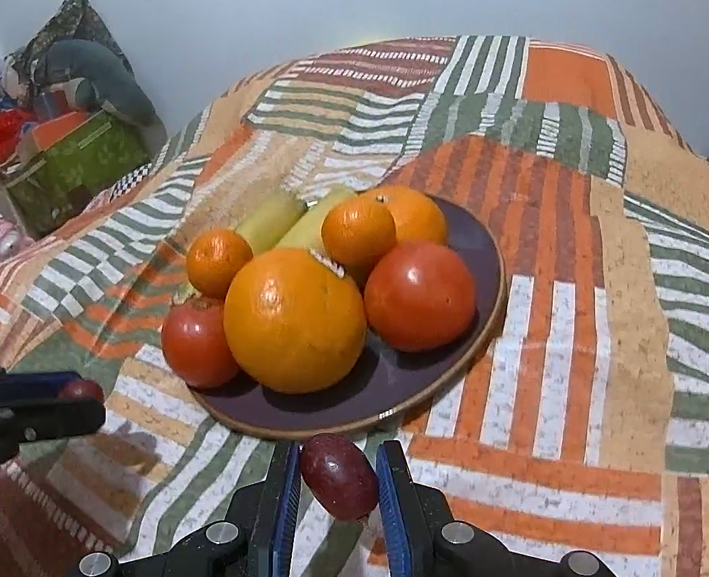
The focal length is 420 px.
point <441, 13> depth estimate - 39.6 inches.
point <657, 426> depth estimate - 5.5 inches.
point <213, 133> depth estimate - 20.4 inches.
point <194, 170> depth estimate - 18.9 inches.
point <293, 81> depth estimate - 19.1 inches.
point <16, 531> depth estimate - 5.8 inches.
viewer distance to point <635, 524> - 4.6 inches.
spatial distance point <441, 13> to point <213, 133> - 35.0 inches.
